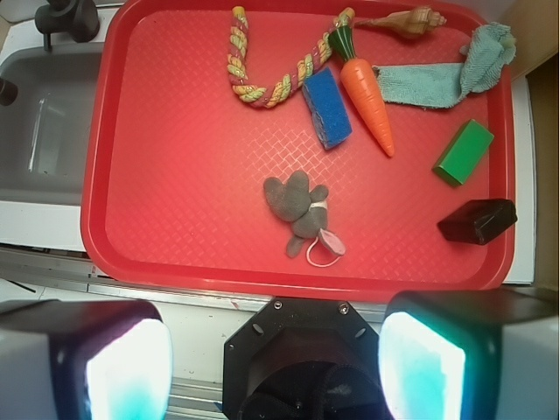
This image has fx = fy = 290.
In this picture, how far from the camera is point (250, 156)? 11.2 inches.
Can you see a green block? Yes.
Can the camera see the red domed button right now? No.
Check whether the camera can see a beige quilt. No.
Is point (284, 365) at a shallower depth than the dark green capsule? Dark green capsule not found.
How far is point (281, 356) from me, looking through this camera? 8.3 inches.
